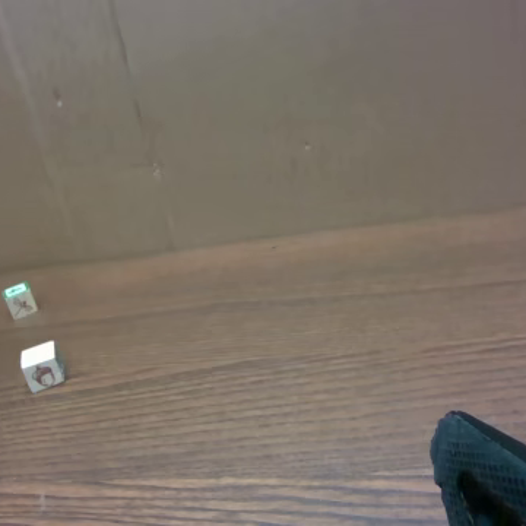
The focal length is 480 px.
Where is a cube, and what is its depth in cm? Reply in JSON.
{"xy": [41, 363], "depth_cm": 41.7}
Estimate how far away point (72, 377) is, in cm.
43.5
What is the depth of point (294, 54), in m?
0.52
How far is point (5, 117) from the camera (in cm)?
60.6
